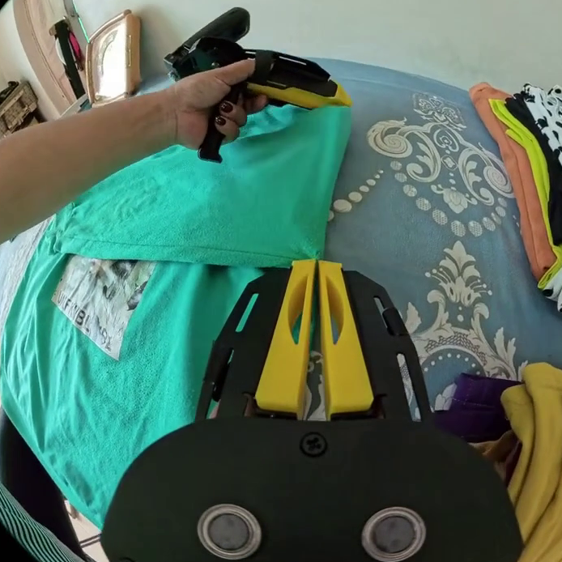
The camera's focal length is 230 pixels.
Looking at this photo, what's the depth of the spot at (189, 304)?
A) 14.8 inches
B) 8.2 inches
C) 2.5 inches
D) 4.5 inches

B) 8.2 inches

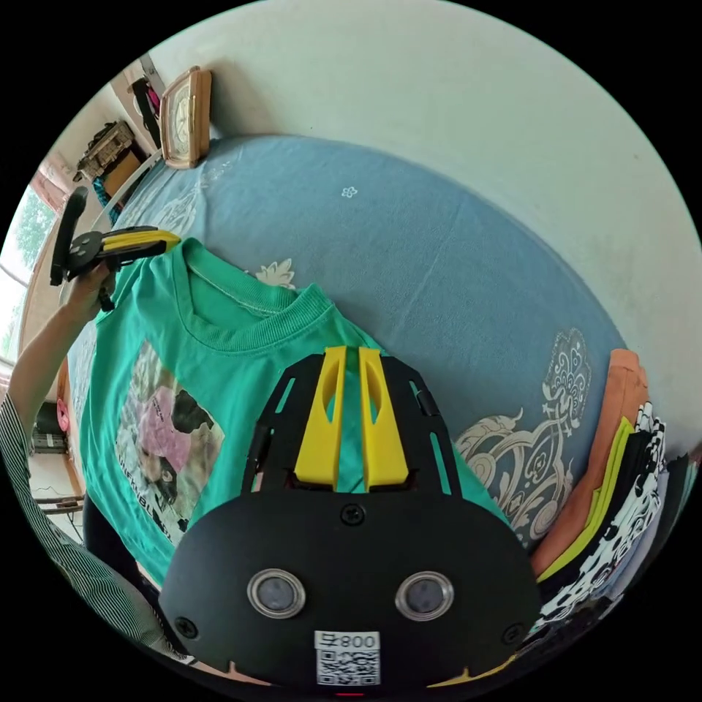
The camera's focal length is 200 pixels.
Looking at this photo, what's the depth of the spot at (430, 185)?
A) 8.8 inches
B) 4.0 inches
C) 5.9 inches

A) 8.8 inches

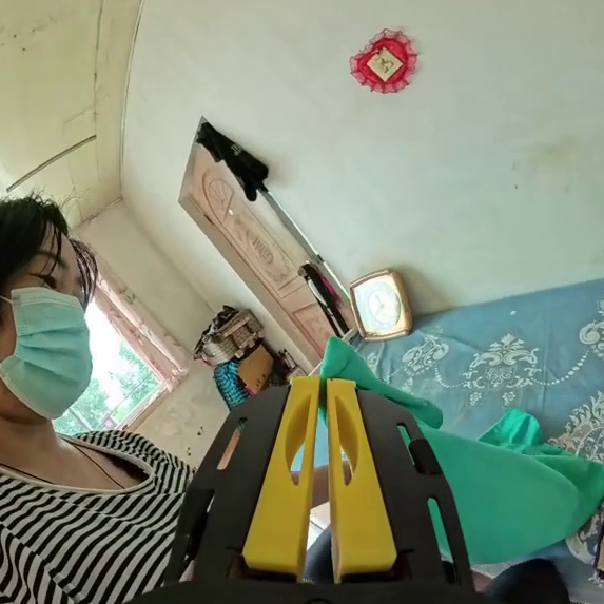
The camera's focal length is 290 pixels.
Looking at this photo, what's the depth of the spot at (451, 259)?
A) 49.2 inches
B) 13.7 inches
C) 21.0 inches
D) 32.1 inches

A) 49.2 inches

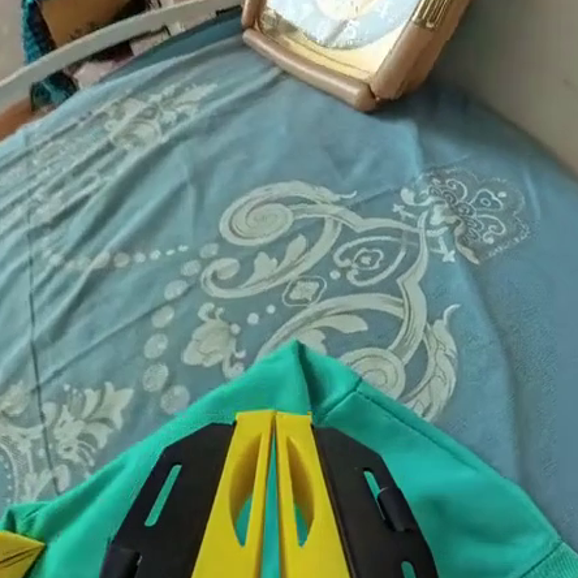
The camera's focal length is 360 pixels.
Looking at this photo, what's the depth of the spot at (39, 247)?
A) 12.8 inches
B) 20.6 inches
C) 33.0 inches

A) 12.8 inches

